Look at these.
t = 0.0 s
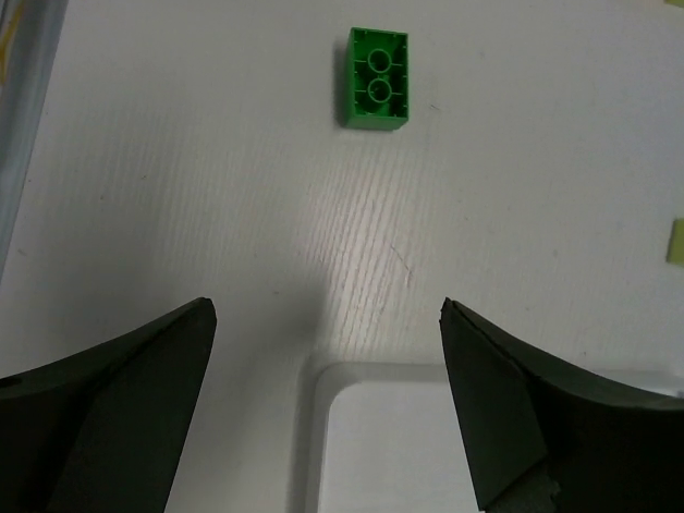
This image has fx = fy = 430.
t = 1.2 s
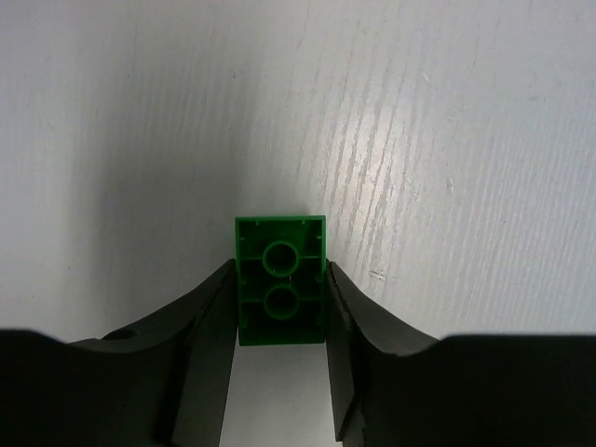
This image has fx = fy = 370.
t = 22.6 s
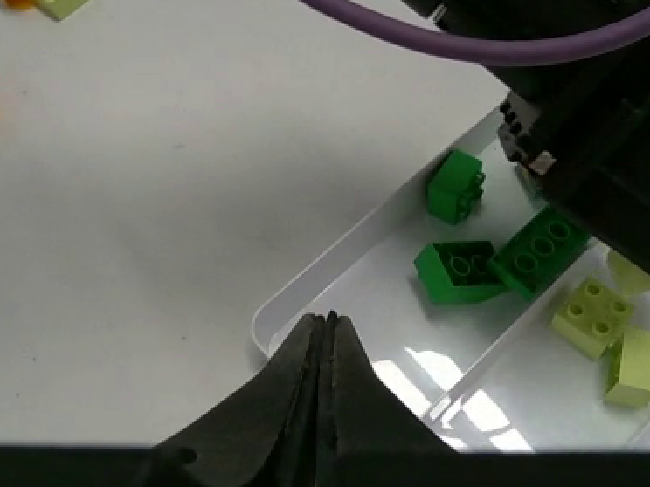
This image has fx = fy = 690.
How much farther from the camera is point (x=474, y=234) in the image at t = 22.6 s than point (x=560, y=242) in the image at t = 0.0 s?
5.5 in
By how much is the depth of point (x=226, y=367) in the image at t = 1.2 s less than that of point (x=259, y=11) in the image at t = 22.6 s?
16.8 in
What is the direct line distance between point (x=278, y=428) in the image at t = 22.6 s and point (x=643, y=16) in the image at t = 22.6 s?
7.6 in
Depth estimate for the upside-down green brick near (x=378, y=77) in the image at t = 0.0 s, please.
9.2 in
